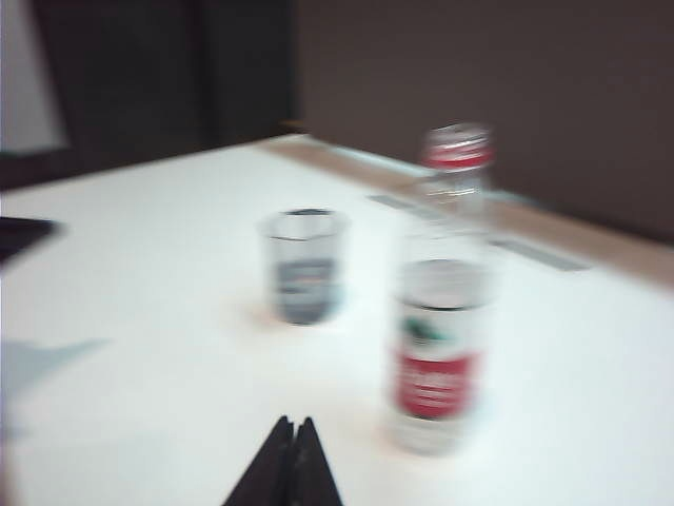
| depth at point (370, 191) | 86.9 centimeters |
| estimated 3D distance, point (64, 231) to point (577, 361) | 73.5 centimeters |
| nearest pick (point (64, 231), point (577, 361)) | point (577, 361) |
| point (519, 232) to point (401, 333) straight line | 44.4 centimeters |
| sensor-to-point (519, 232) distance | 68.9 centimeters |
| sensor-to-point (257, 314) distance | 52.5 centimeters |
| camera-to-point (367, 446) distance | 36.1 centimeters |
